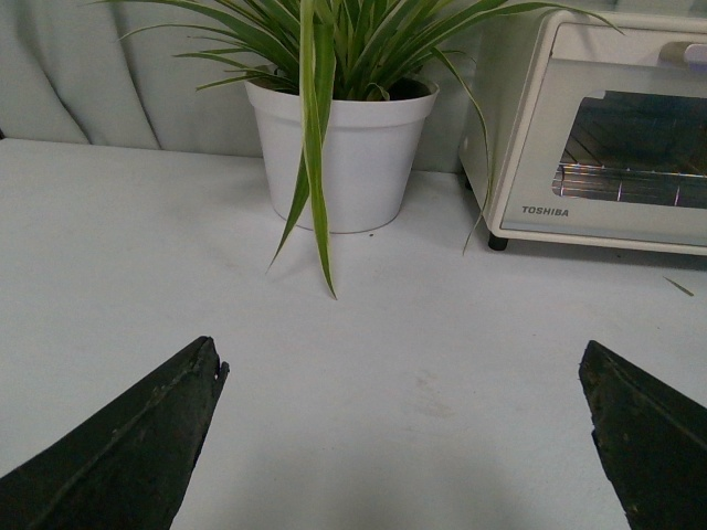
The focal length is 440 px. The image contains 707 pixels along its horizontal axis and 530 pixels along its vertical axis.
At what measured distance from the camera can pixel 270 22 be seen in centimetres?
35.9

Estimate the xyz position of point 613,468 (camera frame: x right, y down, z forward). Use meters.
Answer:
(0.052, 0.039, 0.087)

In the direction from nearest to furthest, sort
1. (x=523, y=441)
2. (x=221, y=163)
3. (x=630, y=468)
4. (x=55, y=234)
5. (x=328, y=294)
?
(x=630, y=468)
(x=523, y=441)
(x=328, y=294)
(x=55, y=234)
(x=221, y=163)

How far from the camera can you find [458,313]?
34.3 centimetres

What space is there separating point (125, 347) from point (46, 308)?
0.078 m

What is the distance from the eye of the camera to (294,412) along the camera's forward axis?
25.5 cm

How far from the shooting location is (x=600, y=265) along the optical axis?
0.414 metres

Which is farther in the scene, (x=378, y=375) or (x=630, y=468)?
(x=378, y=375)

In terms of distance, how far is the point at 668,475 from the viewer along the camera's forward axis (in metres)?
0.074

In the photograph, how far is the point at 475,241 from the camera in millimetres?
437

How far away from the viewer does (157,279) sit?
353mm

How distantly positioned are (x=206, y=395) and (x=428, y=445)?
0.182 meters

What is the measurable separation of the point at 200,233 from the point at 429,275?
0.216 m

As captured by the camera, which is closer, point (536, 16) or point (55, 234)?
point (536, 16)

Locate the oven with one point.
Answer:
(619,134)

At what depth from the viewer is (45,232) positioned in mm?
401

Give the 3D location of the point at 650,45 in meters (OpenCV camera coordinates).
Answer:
(0.198, -0.151, 0.291)

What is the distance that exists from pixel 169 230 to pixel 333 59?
224 mm
